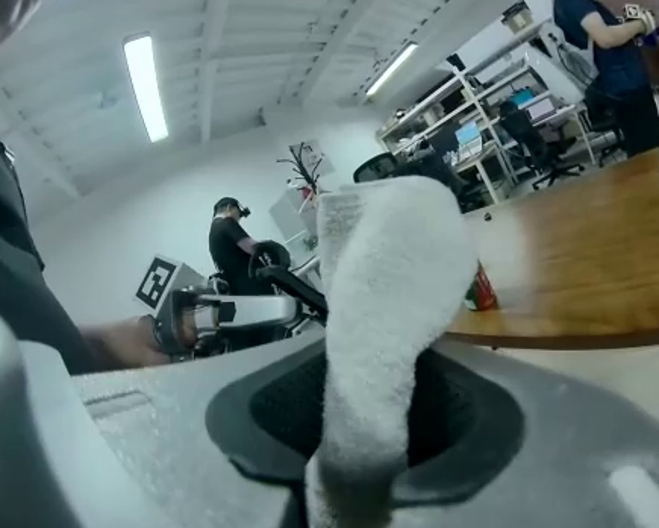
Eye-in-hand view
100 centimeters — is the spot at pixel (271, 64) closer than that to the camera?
No
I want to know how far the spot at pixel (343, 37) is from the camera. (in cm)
183.7
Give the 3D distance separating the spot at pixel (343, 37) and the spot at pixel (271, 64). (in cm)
90.7
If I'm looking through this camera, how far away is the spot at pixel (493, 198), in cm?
211.6
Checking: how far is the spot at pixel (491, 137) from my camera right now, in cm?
245.4
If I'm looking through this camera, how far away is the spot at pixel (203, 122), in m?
2.240
